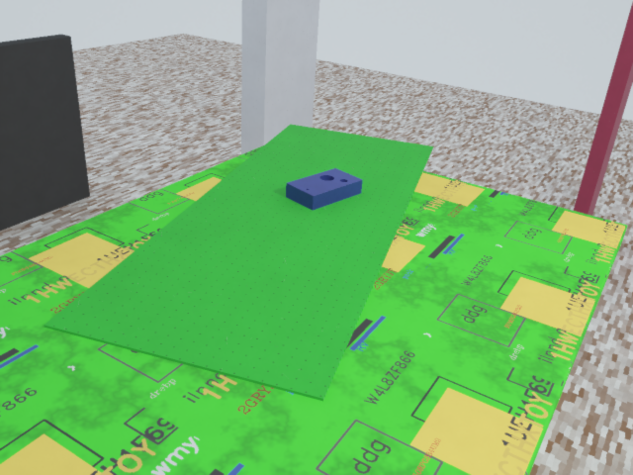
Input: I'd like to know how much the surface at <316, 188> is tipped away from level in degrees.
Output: 1
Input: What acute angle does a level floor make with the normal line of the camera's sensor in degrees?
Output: 28
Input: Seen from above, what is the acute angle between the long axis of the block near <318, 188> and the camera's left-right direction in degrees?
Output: 44
